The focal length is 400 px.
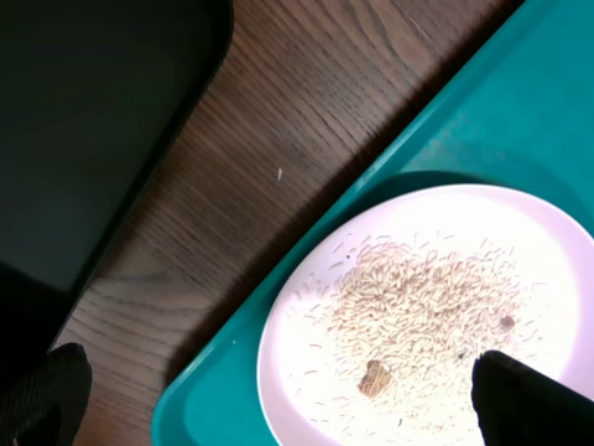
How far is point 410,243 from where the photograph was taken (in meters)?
0.193

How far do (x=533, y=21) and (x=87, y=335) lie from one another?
262mm

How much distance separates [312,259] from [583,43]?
0.521 feet

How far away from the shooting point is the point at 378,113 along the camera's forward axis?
0.188 metres

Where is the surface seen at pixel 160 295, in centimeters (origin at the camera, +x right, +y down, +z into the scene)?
(-7.0, 3.7, 20.3)

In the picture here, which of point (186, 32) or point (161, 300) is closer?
point (186, 32)

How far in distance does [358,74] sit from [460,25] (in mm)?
50

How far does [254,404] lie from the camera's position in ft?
0.732

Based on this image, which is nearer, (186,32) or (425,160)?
(186,32)

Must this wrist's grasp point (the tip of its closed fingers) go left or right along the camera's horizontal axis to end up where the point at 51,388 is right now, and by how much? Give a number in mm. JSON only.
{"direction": "left", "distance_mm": 45}

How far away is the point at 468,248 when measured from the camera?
0.198m

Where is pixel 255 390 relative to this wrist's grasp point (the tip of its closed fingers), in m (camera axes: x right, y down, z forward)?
(-0.019, 0.059, 0.126)

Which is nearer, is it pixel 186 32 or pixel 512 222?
pixel 186 32

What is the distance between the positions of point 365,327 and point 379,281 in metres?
0.025

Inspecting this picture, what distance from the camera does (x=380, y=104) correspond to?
7.36 inches

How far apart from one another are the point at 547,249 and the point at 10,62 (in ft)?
0.852

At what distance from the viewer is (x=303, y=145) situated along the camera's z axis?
0.189m

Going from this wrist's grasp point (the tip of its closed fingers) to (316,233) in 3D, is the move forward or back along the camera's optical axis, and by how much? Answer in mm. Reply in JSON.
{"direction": "forward", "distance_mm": 93}

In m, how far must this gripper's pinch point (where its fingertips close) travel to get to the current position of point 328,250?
0.095

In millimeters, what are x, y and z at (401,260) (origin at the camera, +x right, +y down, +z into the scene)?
(50, 18, 195)

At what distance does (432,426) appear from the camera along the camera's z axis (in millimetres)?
225

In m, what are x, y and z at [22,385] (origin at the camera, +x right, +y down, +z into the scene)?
(-0.050, 0.029, 0.070)

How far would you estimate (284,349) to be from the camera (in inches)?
7.85

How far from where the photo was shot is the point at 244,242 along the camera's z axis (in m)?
0.199
